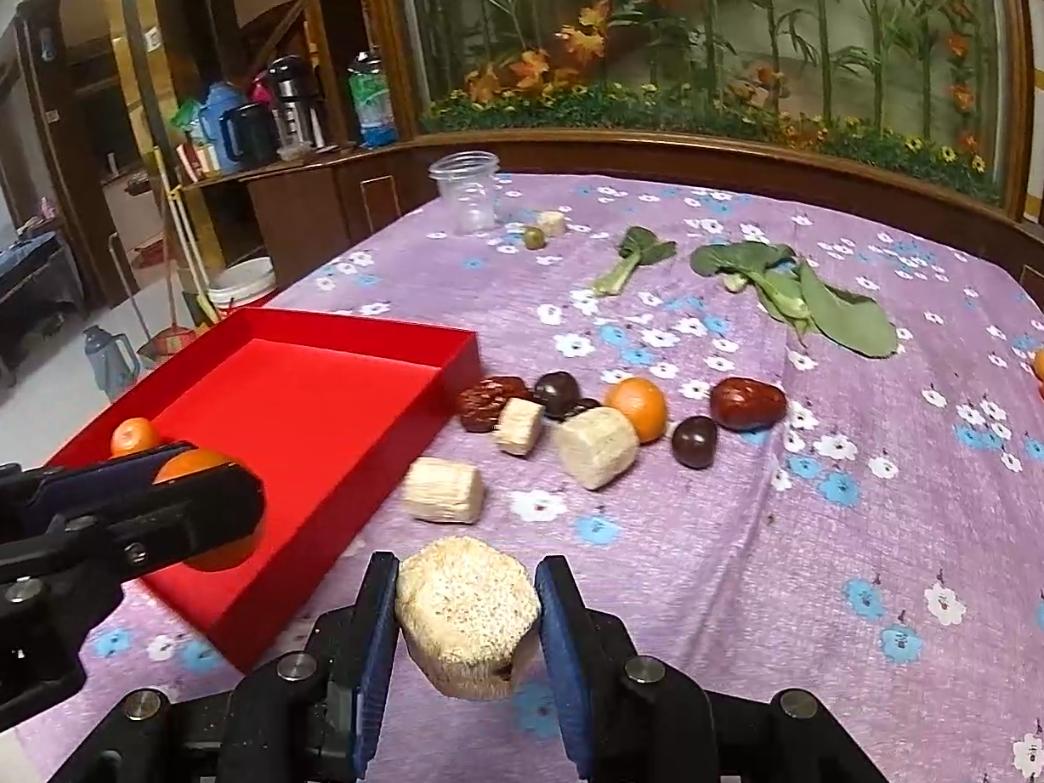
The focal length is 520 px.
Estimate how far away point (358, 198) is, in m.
1.496
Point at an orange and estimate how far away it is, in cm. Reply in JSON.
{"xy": [638, 400], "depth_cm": 26.2}
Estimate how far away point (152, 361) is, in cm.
209.3
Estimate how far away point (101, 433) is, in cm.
32.2
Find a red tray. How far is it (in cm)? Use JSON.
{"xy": [326, 404], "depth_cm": 34.2}
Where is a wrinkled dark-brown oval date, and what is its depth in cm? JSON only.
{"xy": [482, 400], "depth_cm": 29.0}
